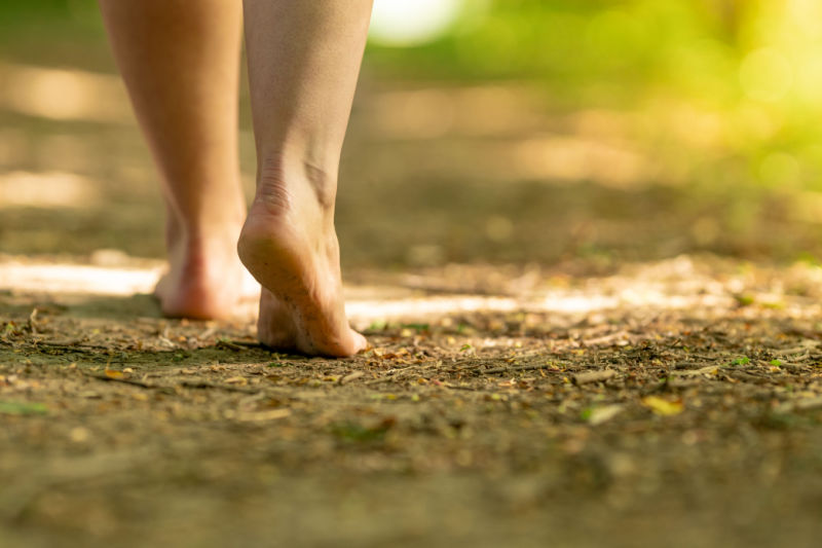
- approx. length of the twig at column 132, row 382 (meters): 0.08
